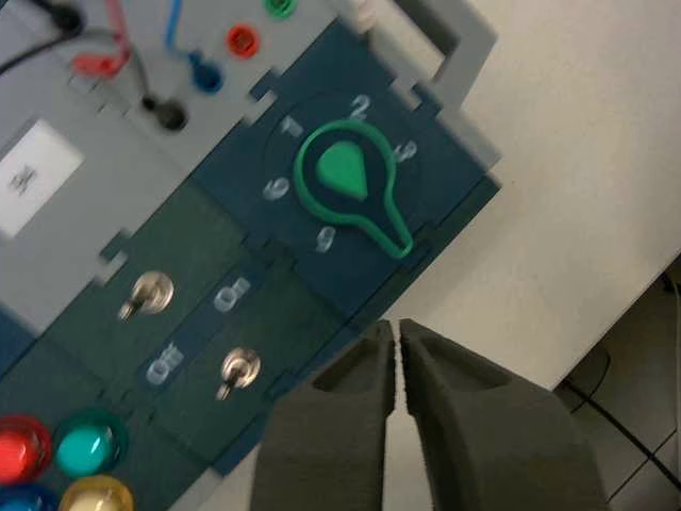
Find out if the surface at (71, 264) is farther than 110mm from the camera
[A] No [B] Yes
B
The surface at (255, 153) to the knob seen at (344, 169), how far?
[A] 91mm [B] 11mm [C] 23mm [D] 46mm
D
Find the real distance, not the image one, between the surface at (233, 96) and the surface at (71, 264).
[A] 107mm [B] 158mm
A
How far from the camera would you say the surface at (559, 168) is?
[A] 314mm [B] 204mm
A
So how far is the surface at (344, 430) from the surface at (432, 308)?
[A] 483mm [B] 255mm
B
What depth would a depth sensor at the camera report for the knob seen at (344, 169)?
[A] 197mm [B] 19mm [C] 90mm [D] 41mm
A
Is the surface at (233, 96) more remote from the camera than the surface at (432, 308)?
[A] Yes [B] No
B
